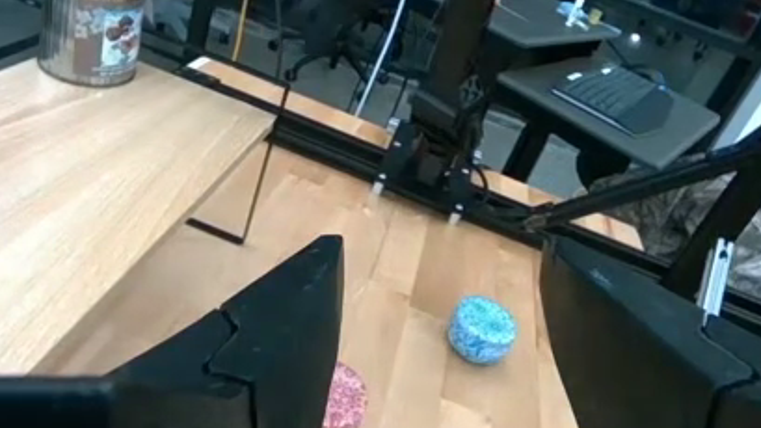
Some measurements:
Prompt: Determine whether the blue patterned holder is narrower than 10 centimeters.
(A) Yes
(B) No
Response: A

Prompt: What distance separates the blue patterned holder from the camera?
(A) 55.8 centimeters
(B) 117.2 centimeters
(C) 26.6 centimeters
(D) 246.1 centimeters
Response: A

